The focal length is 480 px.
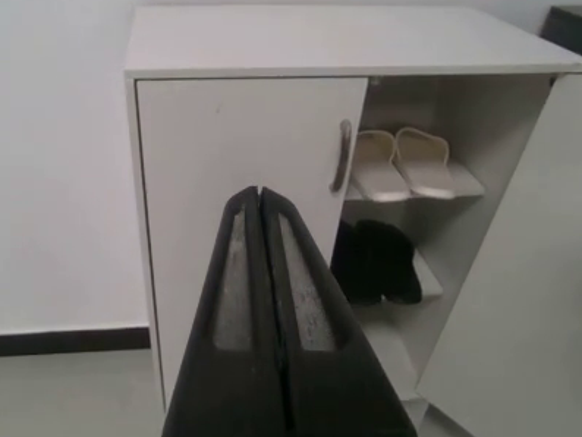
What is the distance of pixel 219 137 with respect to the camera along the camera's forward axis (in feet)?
1.49

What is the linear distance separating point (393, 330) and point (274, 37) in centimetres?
63.1

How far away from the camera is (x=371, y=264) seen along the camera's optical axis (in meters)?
0.79

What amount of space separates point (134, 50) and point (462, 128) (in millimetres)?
472

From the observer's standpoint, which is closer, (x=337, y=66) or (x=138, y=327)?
(x=337, y=66)

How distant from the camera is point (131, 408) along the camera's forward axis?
2.830 ft

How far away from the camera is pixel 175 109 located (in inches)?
16.74

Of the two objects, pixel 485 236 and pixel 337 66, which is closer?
pixel 337 66

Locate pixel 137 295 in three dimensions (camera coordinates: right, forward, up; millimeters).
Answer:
(-290, 878, -145)

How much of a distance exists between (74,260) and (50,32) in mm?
386

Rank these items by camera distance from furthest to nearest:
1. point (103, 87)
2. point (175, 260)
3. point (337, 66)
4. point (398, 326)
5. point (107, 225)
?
point (398, 326) → point (107, 225) → point (103, 87) → point (175, 260) → point (337, 66)

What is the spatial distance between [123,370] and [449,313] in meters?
0.60

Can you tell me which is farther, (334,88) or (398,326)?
(398,326)

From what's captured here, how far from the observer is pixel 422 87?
2.512 ft

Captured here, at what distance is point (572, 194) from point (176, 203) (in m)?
0.43

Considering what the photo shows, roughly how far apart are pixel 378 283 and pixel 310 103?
15.03 inches

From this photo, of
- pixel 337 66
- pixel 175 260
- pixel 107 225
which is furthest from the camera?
pixel 107 225

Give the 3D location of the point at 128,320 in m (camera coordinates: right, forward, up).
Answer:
(-0.320, 0.915, -0.201)

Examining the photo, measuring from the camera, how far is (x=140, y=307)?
898 millimetres

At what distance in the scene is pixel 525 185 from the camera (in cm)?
59.1

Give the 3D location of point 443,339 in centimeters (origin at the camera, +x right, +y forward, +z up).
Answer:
(22.1, 75.1, -17.9)

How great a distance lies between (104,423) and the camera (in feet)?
2.74

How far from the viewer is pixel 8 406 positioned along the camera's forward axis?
826 millimetres
